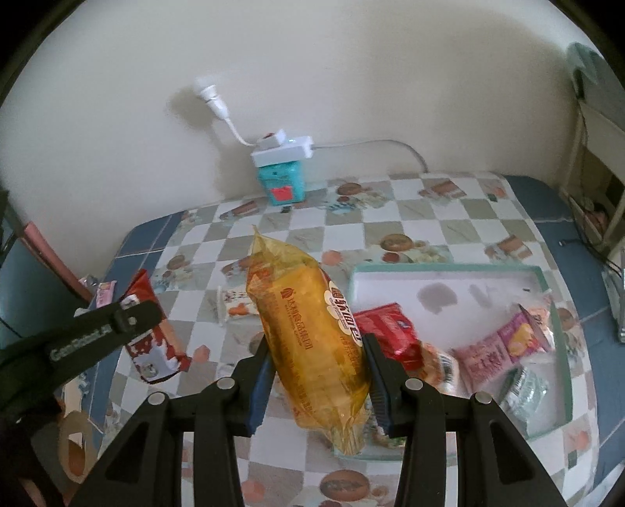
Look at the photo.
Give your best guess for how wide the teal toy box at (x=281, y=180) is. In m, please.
0.079

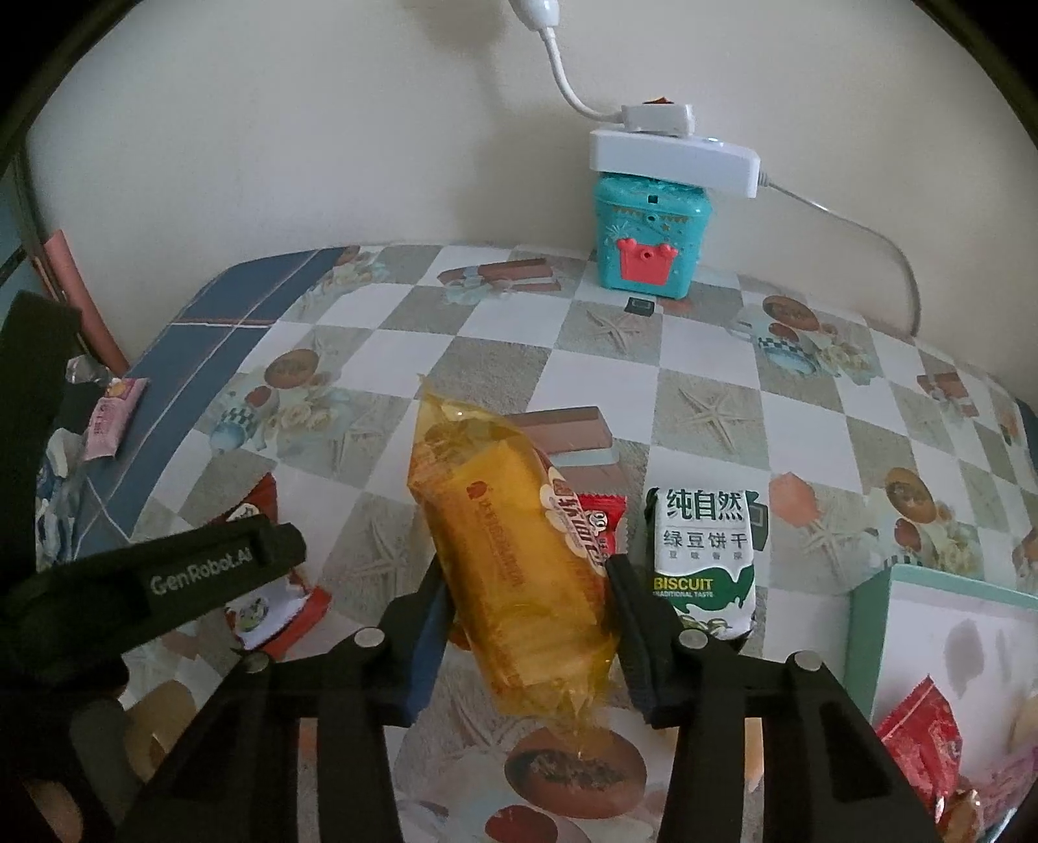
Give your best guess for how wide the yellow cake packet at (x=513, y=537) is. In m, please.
0.043

